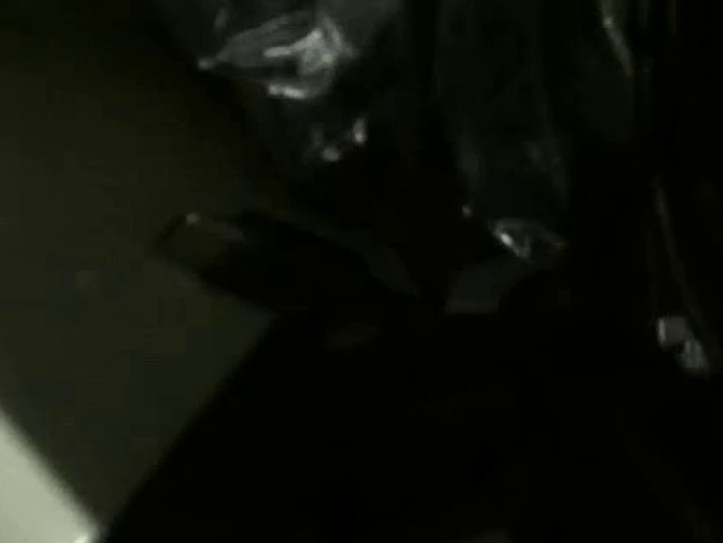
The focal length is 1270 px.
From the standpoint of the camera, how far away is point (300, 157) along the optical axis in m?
0.175

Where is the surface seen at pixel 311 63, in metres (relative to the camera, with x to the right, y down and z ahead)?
(-0.006, -0.027, 0.166)

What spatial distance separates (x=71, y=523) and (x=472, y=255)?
70 millimetres

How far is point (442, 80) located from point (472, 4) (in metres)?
0.011

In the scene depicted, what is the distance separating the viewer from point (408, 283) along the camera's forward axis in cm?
18.0

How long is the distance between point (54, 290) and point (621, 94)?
0.256 ft

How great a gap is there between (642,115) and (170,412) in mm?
73

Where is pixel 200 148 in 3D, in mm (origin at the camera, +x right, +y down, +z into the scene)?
(-21, -17, 182)

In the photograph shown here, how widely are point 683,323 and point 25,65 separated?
0.306ft

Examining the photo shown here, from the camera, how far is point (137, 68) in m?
0.185

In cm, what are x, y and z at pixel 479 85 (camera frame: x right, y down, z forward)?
(1.6, -2.6, 17.6)

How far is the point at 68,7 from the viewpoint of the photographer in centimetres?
18.3

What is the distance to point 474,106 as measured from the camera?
0.177 metres

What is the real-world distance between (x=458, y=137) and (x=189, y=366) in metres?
0.049

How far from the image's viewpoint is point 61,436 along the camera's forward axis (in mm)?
139

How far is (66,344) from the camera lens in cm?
14.7

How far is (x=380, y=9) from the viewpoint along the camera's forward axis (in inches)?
6.38

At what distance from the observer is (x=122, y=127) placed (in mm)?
175
